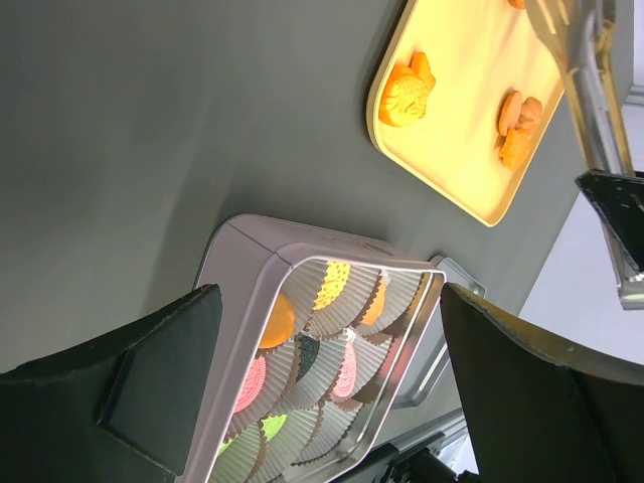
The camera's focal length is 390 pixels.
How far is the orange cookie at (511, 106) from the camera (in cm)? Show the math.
Physical size ≈ 4.2 cm
Endpoints: (504, 134), (516, 91)
Size in the image = √((516 − 504)² + (134 − 91)²) = 45 px
Distance = focal length × physical size / size in the image = 390 × 4.2 / 45 = 36.4 cm
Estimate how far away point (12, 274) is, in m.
0.15
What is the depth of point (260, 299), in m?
0.18
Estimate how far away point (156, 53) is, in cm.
15.6
